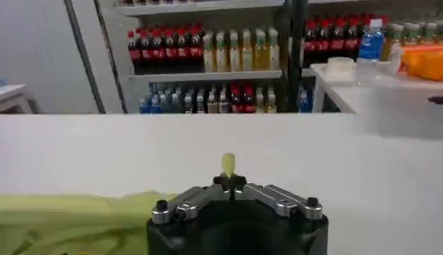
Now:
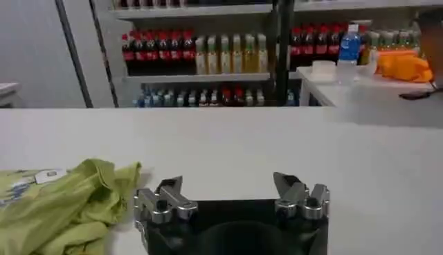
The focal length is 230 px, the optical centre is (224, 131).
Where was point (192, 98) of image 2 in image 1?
[200, 97]
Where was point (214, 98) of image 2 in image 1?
[223, 97]
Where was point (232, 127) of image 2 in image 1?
[240, 139]
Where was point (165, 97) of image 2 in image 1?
[173, 96]
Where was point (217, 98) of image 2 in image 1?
[226, 97]
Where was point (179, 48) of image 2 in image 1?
[186, 46]
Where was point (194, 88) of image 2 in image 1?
[203, 86]
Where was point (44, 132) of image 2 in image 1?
[42, 143]
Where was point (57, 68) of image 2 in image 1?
[66, 66]
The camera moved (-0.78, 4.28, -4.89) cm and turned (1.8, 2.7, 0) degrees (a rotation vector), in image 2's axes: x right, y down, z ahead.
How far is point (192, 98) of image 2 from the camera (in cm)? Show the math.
Match in image 1: (200, 97)
Lens distortion: small
With the camera's turn undone = (200, 97) rotated by (-1.8, -2.7, 0) degrees = (189, 104)
Parallax in y = 104 - 98 = 6 px, too small to triangulate
Depth by eye: about 143.3 cm
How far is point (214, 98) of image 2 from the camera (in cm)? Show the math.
Match in image 1: (223, 97)
Lens distortion: small
With the camera's turn undone = (223, 97) rotated by (-1.8, -2.7, 0) degrees = (212, 104)
Parallax in y = 104 - 98 = 6 px, too small to triangulate
Depth by eye: about 141.2 cm
